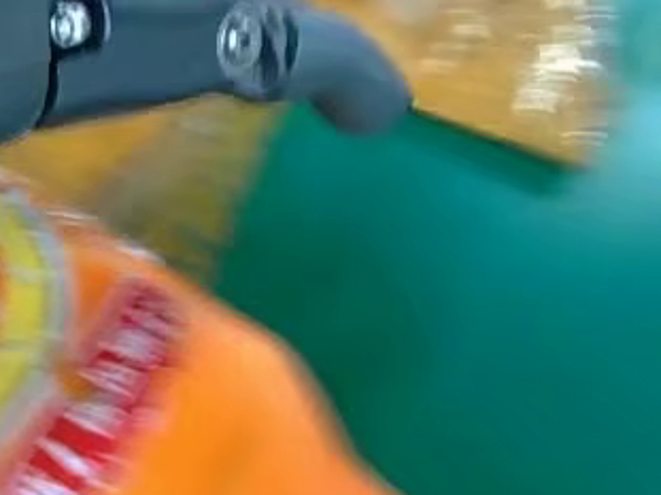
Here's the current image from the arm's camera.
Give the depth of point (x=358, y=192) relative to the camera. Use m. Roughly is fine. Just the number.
0.29
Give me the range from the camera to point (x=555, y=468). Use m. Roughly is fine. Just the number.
0.25
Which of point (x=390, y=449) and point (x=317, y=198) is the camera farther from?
point (x=317, y=198)
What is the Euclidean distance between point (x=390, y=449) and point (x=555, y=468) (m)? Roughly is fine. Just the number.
0.05
